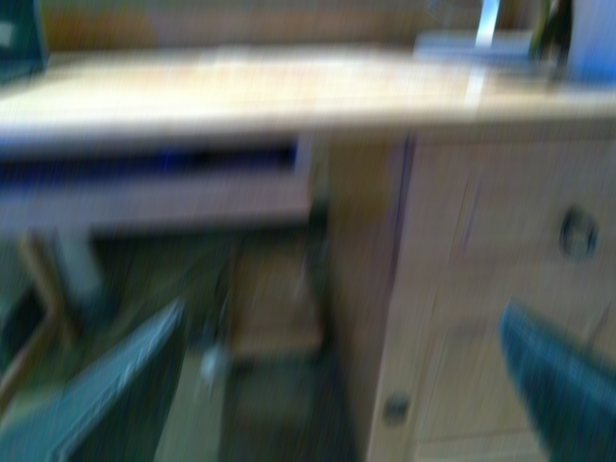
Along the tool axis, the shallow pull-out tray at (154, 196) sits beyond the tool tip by 25.8 centimeters.
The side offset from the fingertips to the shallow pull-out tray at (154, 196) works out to 15.6 centimeters left.
